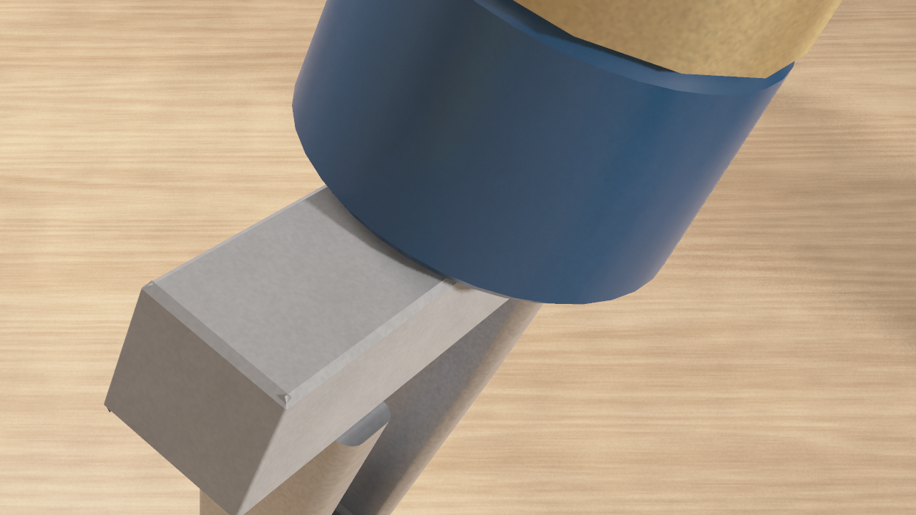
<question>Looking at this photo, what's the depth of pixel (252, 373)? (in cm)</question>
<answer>16.8</answer>
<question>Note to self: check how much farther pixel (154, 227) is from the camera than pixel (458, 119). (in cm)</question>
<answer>35.4</answer>
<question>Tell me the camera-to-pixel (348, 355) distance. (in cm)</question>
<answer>17.7</answer>
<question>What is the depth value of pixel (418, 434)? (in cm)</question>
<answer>28.1</answer>
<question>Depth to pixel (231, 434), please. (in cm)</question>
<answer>17.4</answer>
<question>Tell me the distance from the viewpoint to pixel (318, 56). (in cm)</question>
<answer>19.8</answer>
